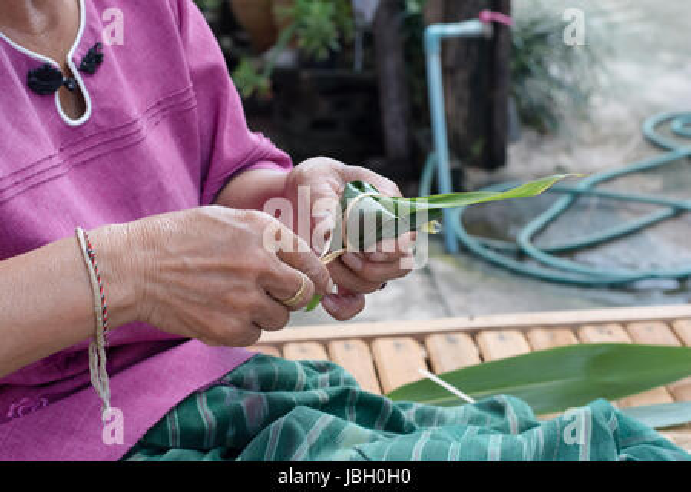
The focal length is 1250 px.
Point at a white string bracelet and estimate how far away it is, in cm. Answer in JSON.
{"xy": [100, 323], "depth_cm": 70.7}
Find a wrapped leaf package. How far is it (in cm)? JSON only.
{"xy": [403, 214], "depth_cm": 77.7}
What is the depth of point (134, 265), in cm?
71.0
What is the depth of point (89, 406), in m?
0.777
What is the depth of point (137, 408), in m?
0.782
